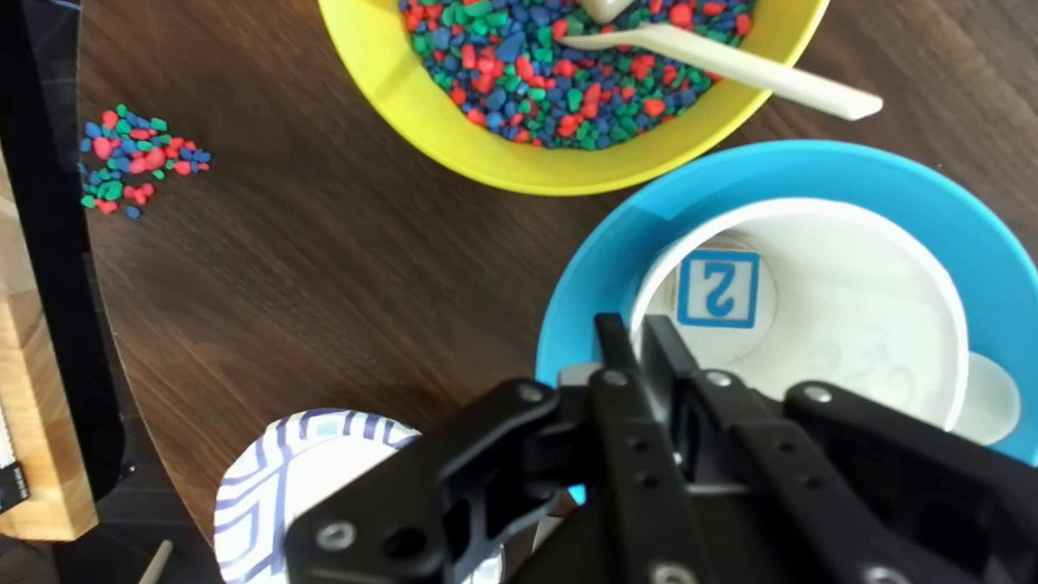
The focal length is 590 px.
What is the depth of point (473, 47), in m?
0.23
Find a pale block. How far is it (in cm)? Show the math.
Position in the image: (720, 288)
Endpoints: (679, 286), (757, 292)
Span in pixels = sqrt((757 - 679)**2 + (292 - 286)**2) = 78 px
Real span ~ 3.3 cm
Depth = focal length * real span / span in pixels = 590 * 3.3 / 78 = 25.0 cm
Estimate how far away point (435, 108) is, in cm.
23.3
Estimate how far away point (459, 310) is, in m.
0.30
